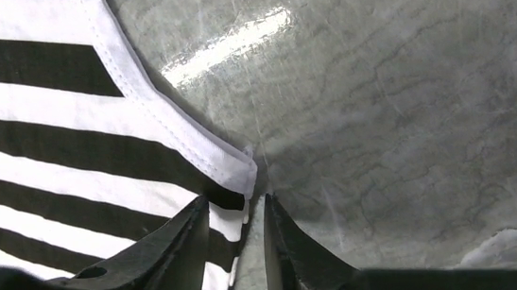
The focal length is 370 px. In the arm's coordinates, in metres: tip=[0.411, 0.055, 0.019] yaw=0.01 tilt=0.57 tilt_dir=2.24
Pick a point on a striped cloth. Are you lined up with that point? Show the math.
Striped cloth: pixel (67, 161)
Going straight down, the gripper lands at: (235, 205)
Offset right in the image ≈ -0.088 m
Offset up in the image ≈ 0.004 m
Image right, in the arm's axes = (cos(yaw), sin(yaw)) = (cos(0.01), sin(0.01)) = (1.000, 0.010)
Image up, in the arm's axes = (-sin(yaw), cos(yaw)) = (-0.010, 1.000)
Move = offset right × image right + offset up × image up = -0.088 × (1.000, 0.010) + 0.004 × (-0.010, 1.000) = (-0.088, 0.003) m
New position = tip + move = (0.411, 0.055) + (-0.088, 0.003) = (0.323, 0.058) m
Length of the move = √((-0.088)² + 0.003²) = 0.088 m
Lined up (within 0.02 m)? 0.088 ≥ 0.02, so no
